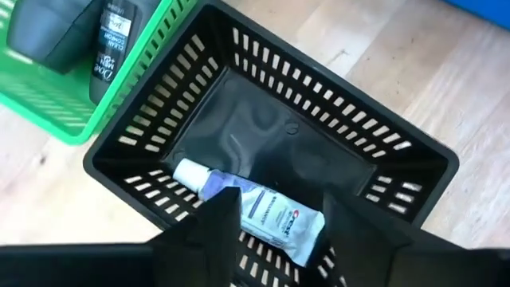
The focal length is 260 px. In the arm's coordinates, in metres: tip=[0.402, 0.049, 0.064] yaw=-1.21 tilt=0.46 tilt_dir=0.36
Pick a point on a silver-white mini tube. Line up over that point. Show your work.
Silver-white mini tube: pixel (263, 211)
Going straight down, the gripper lands at: (272, 185)
Offset right in the picture ≈ -0.006 m
Offset up in the picture ≈ -0.016 m
Picture right, in the arm's axes = (cos(yaw), sin(yaw)) = (cos(-1.21), sin(-1.21)) = (0.353, -0.936)
Picture up, in the arm's axes = (-sin(yaw), cos(yaw)) = (0.936, 0.353)
Move = offset right × picture right + offset up × picture up = -0.006 × (0.353, -0.936) + (-0.016) × (0.936, 0.353) = (-0.017, 0.000) m
New position = tip + move = (0.402, 0.049) + (-0.017, 0.000) = (0.385, 0.049) m
Length of the move = √((-0.017)² + 0.000²) = 0.017 m
Lined up to begin with (within 0.02 m)? 0.017 < 0.02, so yes
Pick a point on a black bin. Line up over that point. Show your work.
Black bin: pixel (414, 151)
Going straight down, the gripper lands at: (272, 185)
Offset right in the picture ≈ 0.073 m
Offset up in the picture ≈ 0.018 m
Picture right, in the arm's axes = (cos(yaw), sin(yaw)) = (cos(-1.21), sin(-1.21)) = (0.353, -0.936)
Picture up, in the arm's axes = (-sin(yaw), cos(yaw)) = (0.936, 0.353)
Move = offset right × picture right + offset up × picture up = 0.073 × (0.353, -0.936) + 0.018 × (0.936, 0.353) = (0.043, -0.062) m
New position = tip + move = (0.402, 0.049) + (0.043, -0.062) = (0.445, -0.013) m
Length of the move = √(0.043² + (-0.062)²) = 0.075 m
Lined up to begin with (within 0.02 m)? 0.075 ≥ 0.02, so no
